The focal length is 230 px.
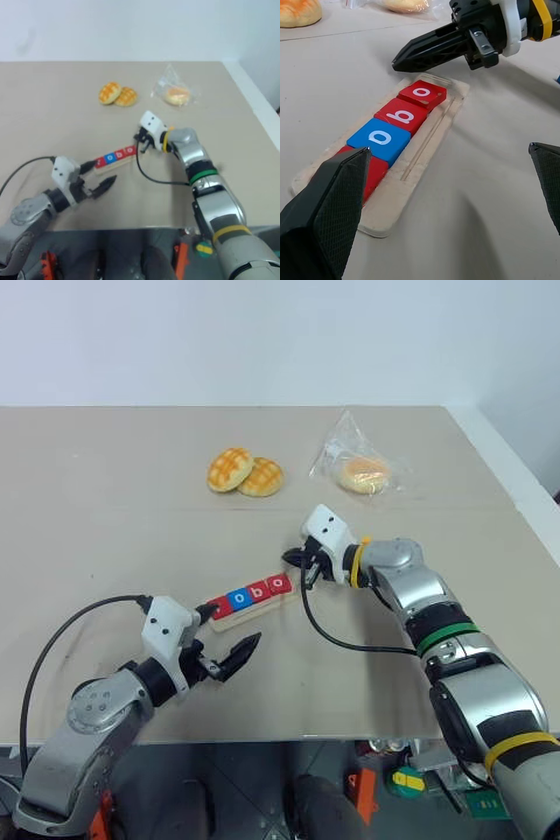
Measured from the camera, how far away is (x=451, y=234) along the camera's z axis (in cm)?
12.8

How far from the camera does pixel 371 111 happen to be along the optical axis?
0.200m

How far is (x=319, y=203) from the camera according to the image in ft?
0.205

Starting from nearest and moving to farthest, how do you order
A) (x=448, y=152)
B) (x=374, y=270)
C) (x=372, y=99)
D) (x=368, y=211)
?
(x=374, y=270), (x=368, y=211), (x=448, y=152), (x=372, y=99)

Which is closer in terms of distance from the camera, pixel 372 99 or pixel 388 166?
pixel 388 166

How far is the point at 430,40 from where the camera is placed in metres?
0.222

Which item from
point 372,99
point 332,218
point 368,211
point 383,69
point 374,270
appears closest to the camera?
point 332,218

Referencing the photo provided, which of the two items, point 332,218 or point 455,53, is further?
point 455,53

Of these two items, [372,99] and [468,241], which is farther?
[372,99]

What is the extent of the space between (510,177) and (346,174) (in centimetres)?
12.7

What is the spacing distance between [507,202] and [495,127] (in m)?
0.081

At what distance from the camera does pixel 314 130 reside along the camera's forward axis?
17.8cm

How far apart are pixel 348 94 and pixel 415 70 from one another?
0.073m

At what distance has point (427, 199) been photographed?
144 mm

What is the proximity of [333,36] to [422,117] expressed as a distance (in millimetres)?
221

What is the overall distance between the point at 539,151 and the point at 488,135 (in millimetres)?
107

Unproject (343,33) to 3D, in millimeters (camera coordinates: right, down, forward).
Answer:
(-110, -154, 337)

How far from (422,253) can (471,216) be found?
3.8cm

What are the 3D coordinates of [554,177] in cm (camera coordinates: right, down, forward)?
(5.0, 1.4, 8.2)

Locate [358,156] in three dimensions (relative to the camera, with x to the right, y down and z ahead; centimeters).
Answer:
(-2.4, 0.6, 9.1)

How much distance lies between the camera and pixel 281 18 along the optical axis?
1.033ft

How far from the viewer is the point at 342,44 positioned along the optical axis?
0.307 m

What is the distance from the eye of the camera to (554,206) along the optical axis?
0.266ft
